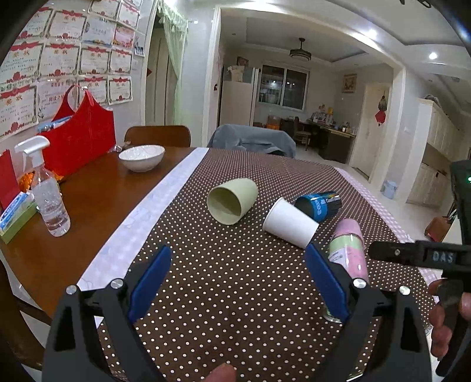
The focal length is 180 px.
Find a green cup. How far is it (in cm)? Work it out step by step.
Position in the image: (229, 200)
Endpoints: (213, 217), (250, 179)
Span in the image = √((250 - 213)² + (217 - 179)²) = 53 px
Actual span ≈ 11.3 cm
Distance = focal length × actual span / span in the image = 180 × 11.3 / 53 = 38.4 cm
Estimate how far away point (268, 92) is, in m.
4.367
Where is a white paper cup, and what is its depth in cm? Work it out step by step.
Position in the image: (285, 222)
Endpoints: (268, 211), (313, 235)
Span in the image = √((313 - 268)² + (235 - 211)²) = 51 px
Actual span ≈ 8.8 cm
Distance = focal length × actual span / span in the image = 180 × 8.8 / 51 = 31.1 cm
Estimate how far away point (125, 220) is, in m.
0.321
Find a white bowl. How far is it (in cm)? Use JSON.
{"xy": [134, 162], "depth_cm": 48.9}
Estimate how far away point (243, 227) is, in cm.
35.1
